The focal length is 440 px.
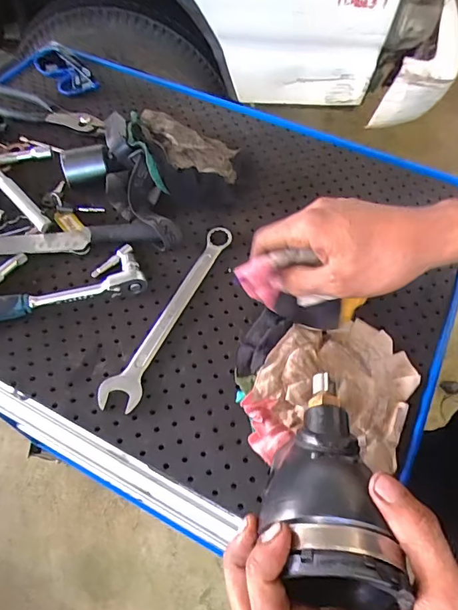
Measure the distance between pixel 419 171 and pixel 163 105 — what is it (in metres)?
0.362

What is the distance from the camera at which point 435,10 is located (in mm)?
1202

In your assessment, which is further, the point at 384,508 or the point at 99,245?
the point at 99,245

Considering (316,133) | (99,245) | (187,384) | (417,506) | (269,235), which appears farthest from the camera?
(316,133)

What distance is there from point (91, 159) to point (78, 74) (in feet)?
0.647

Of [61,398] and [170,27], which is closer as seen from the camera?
[61,398]

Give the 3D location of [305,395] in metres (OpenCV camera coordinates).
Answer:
(0.063, 0.076, 0.363)

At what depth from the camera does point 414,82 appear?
1.299 meters

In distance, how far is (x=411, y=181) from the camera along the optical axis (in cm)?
54.6

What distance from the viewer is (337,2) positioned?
1127 millimetres

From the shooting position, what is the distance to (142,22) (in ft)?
4.118

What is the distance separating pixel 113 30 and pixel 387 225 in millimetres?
1331

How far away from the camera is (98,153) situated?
19.70 inches

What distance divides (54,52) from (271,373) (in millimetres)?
596

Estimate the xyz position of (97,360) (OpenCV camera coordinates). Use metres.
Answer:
(-0.123, 0.052, 0.408)

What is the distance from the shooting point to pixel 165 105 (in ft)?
2.044

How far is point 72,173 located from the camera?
0.505 meters

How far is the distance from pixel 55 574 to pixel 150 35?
153.4 cm

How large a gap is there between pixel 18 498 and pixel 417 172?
1.316 metres

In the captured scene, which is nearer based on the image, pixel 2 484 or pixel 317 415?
pixel 317 415

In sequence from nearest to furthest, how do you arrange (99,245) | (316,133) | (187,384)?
(187,384) → (99,245) → (316,133)

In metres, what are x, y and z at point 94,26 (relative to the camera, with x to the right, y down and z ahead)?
(-0.404, -0.838, 1.306)

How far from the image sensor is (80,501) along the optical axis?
4.035 ft
